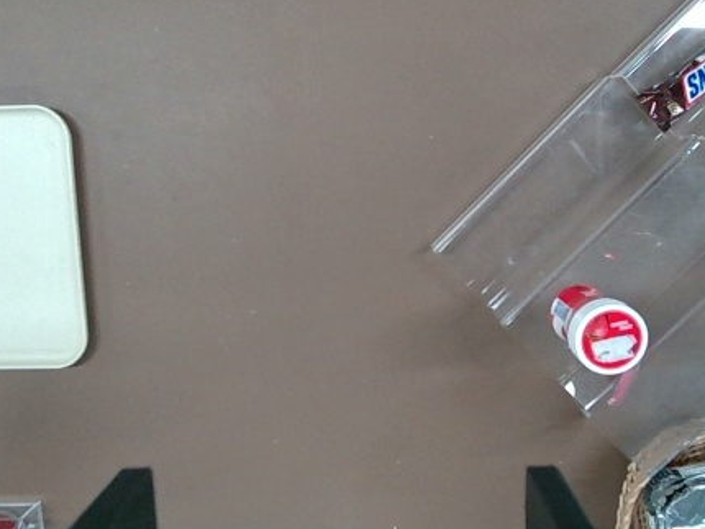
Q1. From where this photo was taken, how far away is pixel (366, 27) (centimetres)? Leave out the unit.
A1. 59

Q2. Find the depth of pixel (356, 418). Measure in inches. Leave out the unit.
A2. 26

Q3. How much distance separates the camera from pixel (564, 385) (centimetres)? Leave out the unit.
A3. 56

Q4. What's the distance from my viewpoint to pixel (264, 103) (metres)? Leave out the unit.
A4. 0.61

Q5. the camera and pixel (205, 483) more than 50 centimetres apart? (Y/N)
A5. Y

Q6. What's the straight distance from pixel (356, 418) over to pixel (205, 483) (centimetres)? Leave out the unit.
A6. 17

